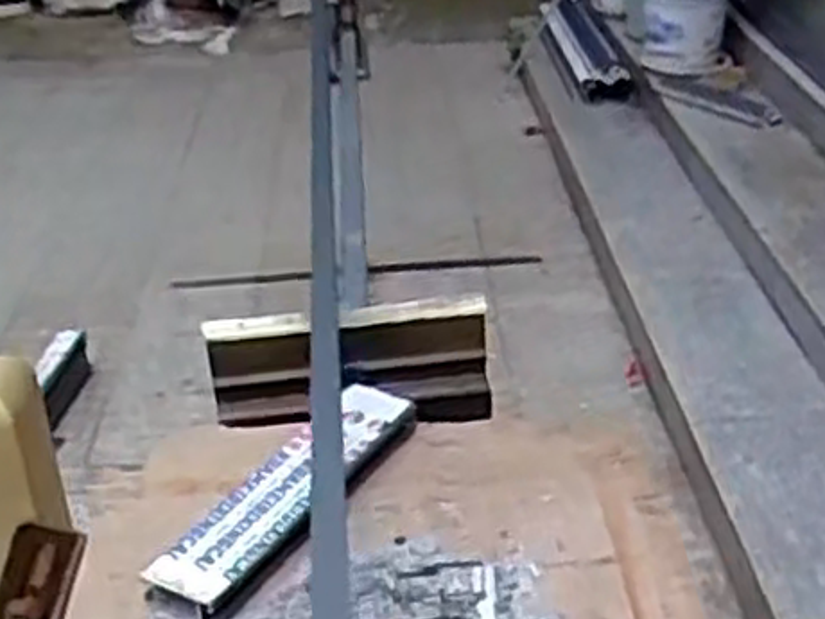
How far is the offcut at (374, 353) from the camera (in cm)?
133.0
